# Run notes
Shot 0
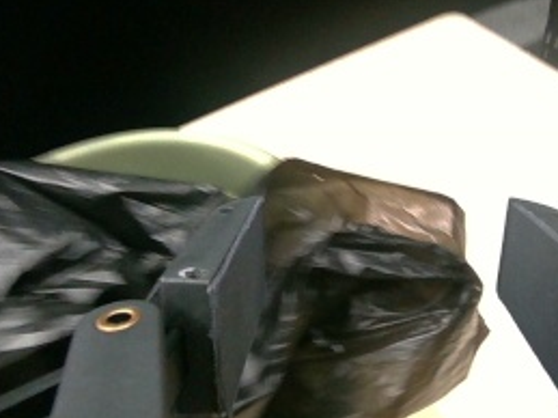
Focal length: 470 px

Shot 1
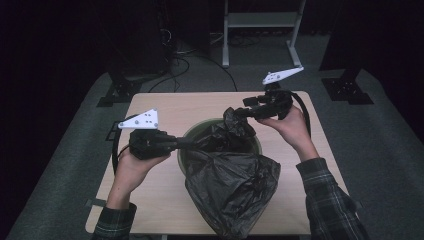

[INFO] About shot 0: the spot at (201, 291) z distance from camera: 7.1 cm
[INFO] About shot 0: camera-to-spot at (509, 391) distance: 28.9 cm
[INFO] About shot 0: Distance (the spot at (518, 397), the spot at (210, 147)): 24.6 cm
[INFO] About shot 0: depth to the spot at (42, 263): 16.8 cm
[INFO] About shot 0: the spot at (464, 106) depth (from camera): 46.5 cm
